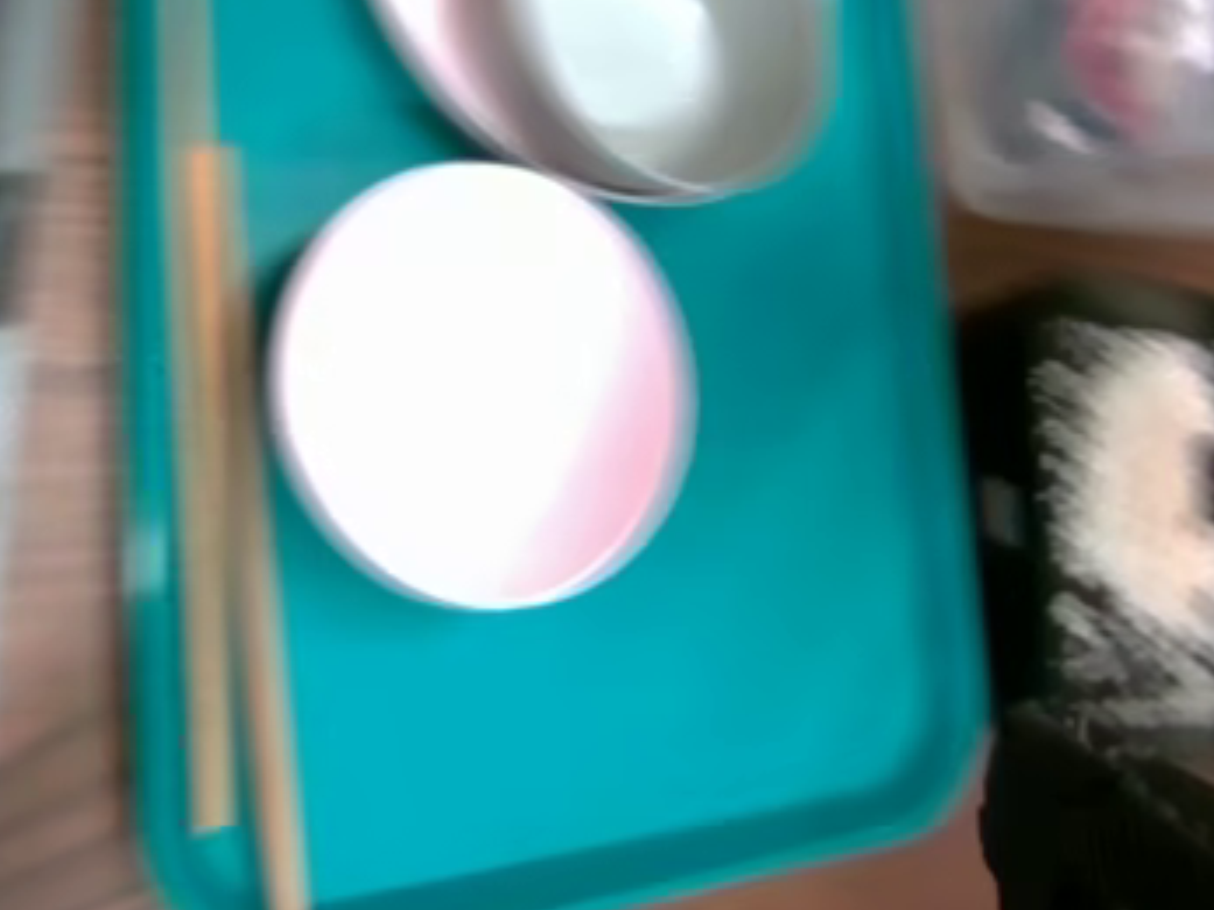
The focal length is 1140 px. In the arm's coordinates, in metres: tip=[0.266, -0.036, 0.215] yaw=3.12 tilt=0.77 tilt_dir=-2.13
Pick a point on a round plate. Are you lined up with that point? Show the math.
Round plate: pixel (481, 383)
Spot straight below the gripper: (48, 610)
Offset right in the picture ≈ 0.105 m
Offset up in the picture ≈ 0.062 m
Picture right, in the arm's axes = (cos(yaw), sin(yaw)) = (cos(3.12), sin(3.12)) = (-1.000, 0.022)
Picture up, in the arm's axes = (-sin(yaw), cos(yaw)) = (-0.022, -1.000)
Move = offset right × picture right + offset up × picture up = 0.105 × (-1.000, 0.022) + 0.062 × (-0.022, -1.000) = (-0.106, -0.060) m
Goal = tip + move = (0.266, -0.036) + (-0.106, -0.060) = (0.160, -0.096) m
Length of the move = √((-0.106)² + (-0.060)²) = 0.122 m
Lined up (within 0.02 m)? 0.122 ≥ 0.02, so no
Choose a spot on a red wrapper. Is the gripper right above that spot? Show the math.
Red wrapper: pixel (1128, 5)
Spot straight below the gripper: (48, 610)
Offset right in the picture ≈ 0.328 m
Offset up in the picture ≈ 0.204 m
Picture right, in the arm's axes = (cos(yaw), sin(yaw)) = (cos(3.12), sin(3.12)) = (-1.000, 0.022)
Picture up, in the arm's axes = (-sin(yaw), cos(yaw)) = (-0.022, -1.000)
Move = offset right × picture right + offset up × picture up = 0.328 × (-1.000, 0.022) + 0.204 × (-0.022, -1.000) = (-0.332, -0.197) m
Goal = tip + move = (0.266, -0.036) + (-0.332, -0.197) = (-0.066, -0.233) m
Length of the move = √((-0.332)² + (-0.197)²) = 0.386 m
Lined up (within 0.02 m)? 0.386 ≥ 0.02, so no
